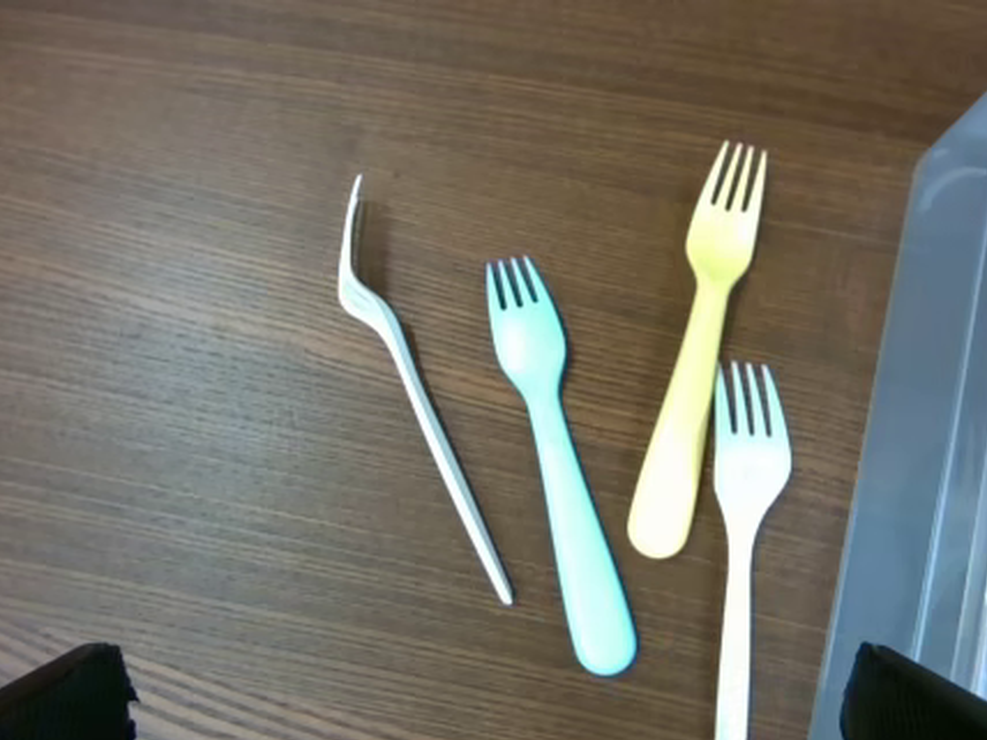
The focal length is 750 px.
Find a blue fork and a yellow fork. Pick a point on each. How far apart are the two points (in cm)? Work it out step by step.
Blue fork: at (522, 310), depth ≈ 27.6 cm
Yellow fork: at (727, 215), depth ≈ 28.7 cm
Gap across the image ≈ 8.8 cm
Depth gap = 28.7 − 27.6 = 1.1 cm
Distance = √(gap across the image² + depth gap²) = √(8.8² + 1.1²) = 8.9 cm
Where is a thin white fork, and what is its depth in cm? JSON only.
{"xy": [752, 446], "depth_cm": 26.5}
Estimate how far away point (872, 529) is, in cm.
27.0
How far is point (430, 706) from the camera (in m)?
0.264
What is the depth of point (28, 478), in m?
0.280
